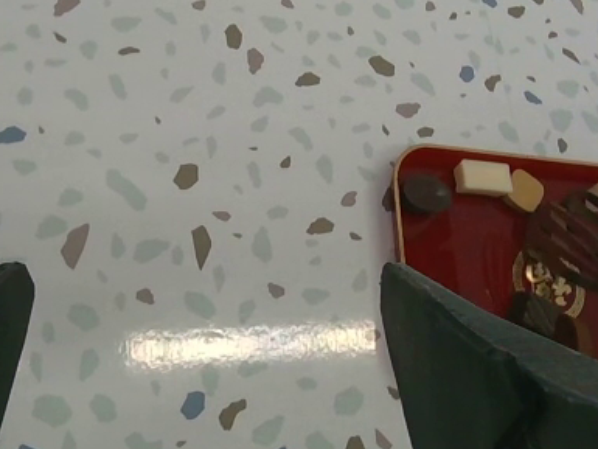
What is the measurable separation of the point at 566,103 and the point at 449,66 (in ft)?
0.333

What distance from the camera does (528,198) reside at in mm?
436

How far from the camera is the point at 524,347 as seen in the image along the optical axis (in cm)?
9.6

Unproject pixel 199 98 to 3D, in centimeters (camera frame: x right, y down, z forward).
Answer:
(-6.6, -8.4, 39.4)

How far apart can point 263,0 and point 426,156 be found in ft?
0.533

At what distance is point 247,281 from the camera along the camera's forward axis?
0.368m

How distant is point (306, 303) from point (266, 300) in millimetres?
26

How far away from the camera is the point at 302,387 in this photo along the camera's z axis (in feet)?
1.180

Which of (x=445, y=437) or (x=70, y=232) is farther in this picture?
(x=70, y=232)

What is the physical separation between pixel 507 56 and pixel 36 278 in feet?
1.271

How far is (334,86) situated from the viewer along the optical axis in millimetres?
430

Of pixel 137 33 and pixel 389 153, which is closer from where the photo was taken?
pixel 137 33

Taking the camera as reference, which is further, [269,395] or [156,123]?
[156,123]

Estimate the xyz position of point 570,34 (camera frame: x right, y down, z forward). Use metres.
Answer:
(0.227, -0.160, 0.519)

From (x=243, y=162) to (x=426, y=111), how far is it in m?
0.148

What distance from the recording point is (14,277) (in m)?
0.132

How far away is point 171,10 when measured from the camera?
40.7cm

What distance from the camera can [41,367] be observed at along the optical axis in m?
0.317

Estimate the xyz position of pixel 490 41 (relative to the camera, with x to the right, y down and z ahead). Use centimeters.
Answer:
(15.2, -14.7, 48.9)

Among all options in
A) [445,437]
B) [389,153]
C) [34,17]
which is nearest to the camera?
[445,437]

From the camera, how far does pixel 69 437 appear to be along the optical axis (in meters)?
0.312

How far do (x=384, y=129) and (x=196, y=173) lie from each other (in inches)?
5.52

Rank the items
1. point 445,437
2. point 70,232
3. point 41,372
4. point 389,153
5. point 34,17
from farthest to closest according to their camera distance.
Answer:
point 389,153, point 34,17, point 70,232, point 41,372, point 445,437
